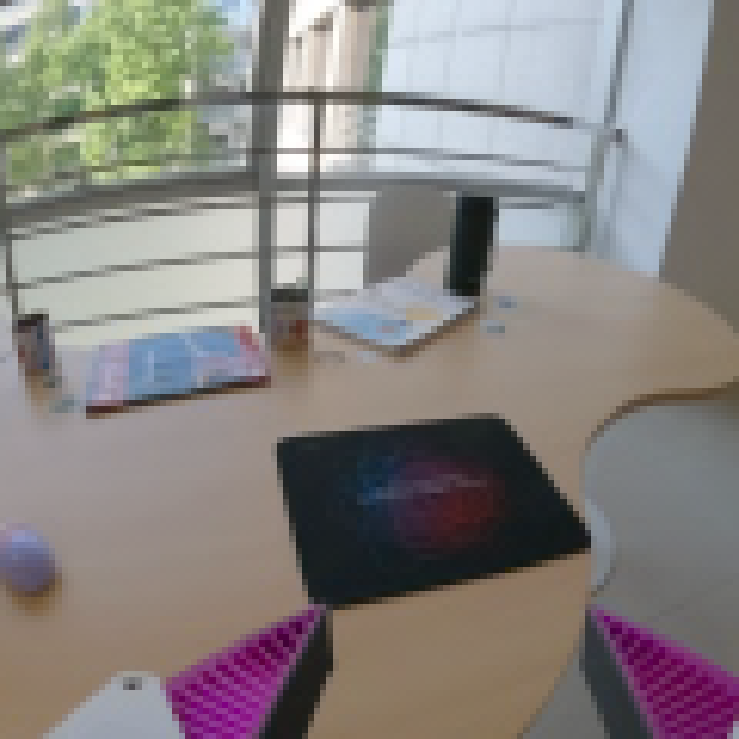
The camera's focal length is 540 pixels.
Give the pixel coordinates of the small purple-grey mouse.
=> (27, 557)
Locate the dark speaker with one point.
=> (471, 243)
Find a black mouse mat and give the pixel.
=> (428, 495)
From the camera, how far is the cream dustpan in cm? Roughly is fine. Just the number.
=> no cream dustpan in this image
